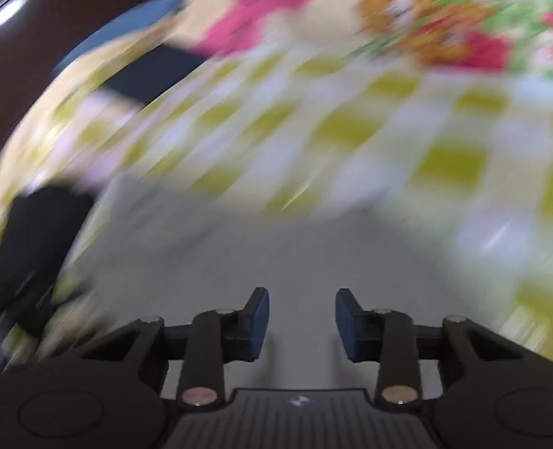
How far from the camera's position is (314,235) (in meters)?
0.252

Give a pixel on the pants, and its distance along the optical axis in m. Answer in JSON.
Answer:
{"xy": [258, 247], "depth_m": 0.261}

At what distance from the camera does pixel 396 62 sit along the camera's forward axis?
39.6 cm

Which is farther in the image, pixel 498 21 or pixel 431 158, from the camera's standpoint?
pixel 498 21

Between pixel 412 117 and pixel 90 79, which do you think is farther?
pixel 90 79

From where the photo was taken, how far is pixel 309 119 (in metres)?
0.341

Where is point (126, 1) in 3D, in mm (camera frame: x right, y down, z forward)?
(-467, -667, 798)

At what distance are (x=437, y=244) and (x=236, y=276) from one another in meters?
0.138

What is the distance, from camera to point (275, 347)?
0.186 meters

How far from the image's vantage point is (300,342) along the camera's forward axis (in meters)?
0.183

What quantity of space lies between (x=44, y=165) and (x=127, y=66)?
285mm

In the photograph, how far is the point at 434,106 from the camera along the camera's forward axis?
1.009 feet

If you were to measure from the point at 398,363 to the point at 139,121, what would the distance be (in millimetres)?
599

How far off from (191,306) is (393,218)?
0.508 feet

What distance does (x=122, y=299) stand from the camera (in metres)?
0.290

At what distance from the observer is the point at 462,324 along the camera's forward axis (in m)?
0.079

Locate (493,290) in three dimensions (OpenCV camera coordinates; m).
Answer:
(0.134, 0.042, 0.178)

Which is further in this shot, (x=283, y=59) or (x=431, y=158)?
(x=283, y=59)
